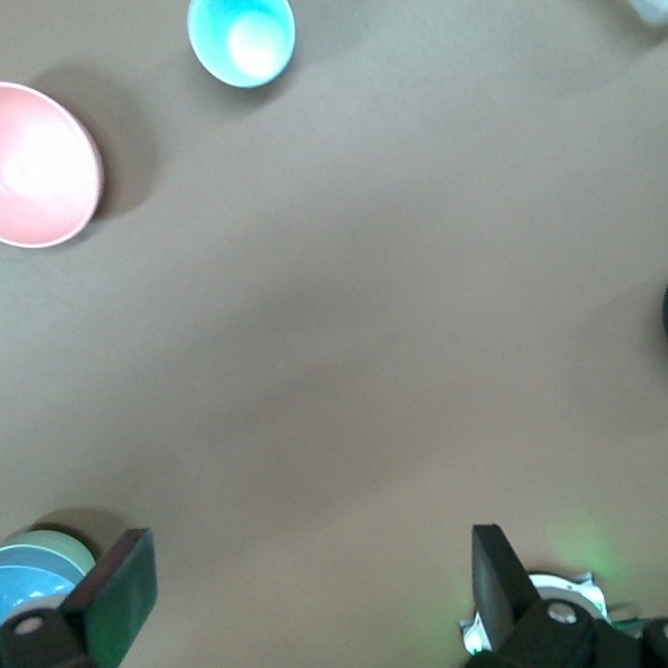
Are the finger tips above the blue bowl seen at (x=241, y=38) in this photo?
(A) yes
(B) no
B
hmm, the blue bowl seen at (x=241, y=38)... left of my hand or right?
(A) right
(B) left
B
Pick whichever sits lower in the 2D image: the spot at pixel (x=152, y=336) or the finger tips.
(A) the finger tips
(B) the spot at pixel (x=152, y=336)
A
